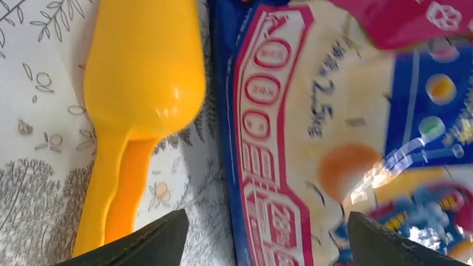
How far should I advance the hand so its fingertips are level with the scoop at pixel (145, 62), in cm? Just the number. 6
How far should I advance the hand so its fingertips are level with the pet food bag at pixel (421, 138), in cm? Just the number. 4
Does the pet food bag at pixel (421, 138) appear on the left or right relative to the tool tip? right
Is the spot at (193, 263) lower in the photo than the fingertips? Yep
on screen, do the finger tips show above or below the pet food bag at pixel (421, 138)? Below
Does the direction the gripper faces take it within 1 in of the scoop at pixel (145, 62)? Nope
